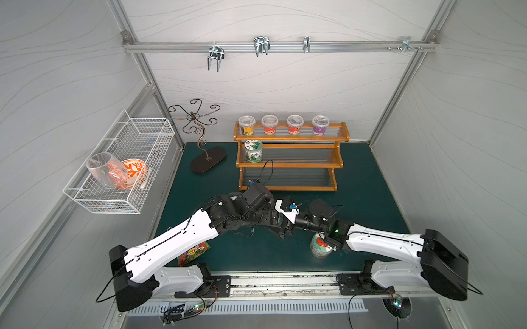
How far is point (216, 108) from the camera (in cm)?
93.2
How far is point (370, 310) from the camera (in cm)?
70.9
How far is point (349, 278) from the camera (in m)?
0.765
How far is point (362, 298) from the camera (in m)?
0.732
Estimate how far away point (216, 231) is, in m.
0.450
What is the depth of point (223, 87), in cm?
99.4
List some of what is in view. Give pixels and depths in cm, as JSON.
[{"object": "small clear container", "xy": [320, 122], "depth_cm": 84.2}, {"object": "jar with green tree lid", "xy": [253, 147], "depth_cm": 89.4}, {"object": "small clear yellow seed container", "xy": [247, 122], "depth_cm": 82.8}, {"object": "small clear container", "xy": [295, 122], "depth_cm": 83.9}, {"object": "small clear red seed container", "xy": [269, 122], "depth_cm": 83.7}, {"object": "white wire basket", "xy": [125, 165], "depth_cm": 67.5}]
